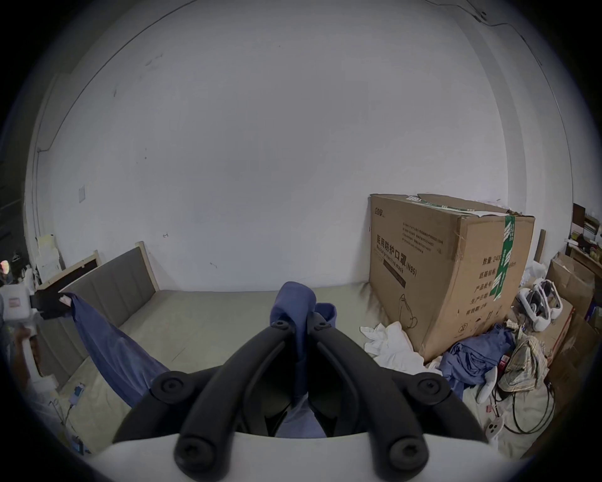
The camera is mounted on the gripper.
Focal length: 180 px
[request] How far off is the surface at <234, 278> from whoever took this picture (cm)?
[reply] roughly 102.4 centimetres
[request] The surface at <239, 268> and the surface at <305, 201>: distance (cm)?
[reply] roughly 53.9 centimetres
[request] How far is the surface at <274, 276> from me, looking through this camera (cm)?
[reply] roughly 101.6 centimetres
